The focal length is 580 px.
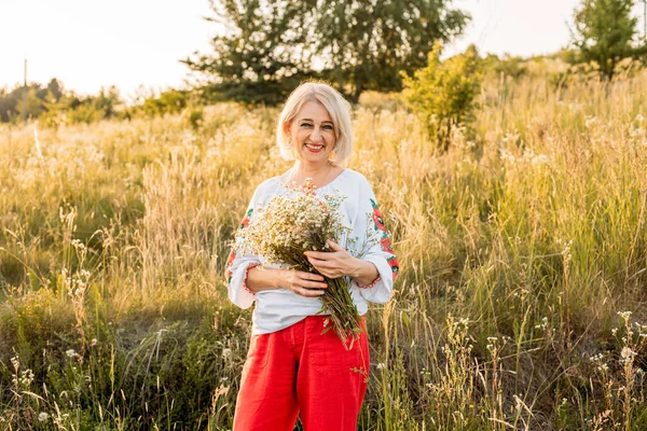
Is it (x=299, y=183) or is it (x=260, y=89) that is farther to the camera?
(x=260, y=89)

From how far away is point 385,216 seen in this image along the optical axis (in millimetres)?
4969

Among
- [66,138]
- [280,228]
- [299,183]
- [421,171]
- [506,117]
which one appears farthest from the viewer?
[66,138]

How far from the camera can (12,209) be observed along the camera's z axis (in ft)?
19.2

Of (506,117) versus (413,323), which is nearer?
(413,323)

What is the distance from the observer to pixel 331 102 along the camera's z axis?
7.79 ft

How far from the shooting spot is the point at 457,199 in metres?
5.41

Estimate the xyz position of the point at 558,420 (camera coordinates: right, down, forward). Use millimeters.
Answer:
(1224, 1072, 3021)

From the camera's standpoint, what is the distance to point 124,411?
3.38m

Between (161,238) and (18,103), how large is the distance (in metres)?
35.5

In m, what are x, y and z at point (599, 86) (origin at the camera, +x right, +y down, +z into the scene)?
(4.12, -1.93, 8.66)

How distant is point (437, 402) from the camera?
285cm

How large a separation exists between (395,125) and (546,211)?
4343 mm

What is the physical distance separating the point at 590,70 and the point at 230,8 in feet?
34.4

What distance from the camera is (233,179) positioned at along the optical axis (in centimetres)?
658

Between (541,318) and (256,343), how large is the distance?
2117mm

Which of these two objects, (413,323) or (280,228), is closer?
(280,228)

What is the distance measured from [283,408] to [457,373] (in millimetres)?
1152

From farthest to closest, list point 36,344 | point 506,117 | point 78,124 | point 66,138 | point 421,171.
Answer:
point 78,124 → point 66,138 → point 506,117 → point 421,171 → point 36,344

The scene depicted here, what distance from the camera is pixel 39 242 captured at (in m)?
4.94

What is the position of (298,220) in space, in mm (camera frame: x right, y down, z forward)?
(-87, 17, 1979)

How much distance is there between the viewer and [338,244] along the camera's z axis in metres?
2.22

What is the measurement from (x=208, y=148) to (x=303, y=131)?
7339 mm
